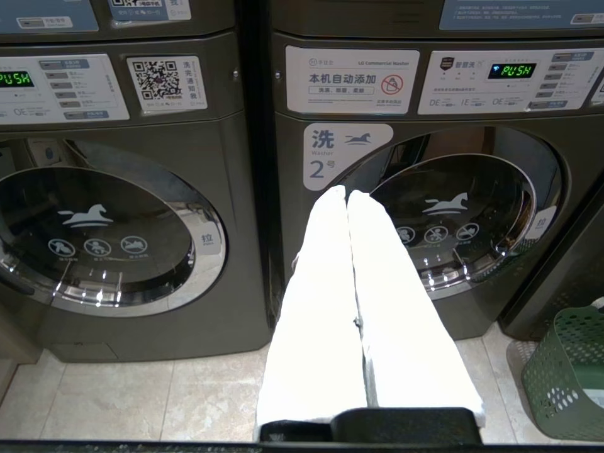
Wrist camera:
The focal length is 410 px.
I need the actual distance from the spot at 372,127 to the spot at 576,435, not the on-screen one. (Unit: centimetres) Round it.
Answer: It comes to 100 cm.
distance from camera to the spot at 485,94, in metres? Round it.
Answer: 0.65 m, roughly.
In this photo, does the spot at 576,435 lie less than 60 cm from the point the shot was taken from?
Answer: no
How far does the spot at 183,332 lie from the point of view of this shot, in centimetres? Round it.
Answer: Close to 117 cm.
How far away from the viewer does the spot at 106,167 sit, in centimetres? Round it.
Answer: Approximately 73 cm.
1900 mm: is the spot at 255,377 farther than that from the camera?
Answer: no
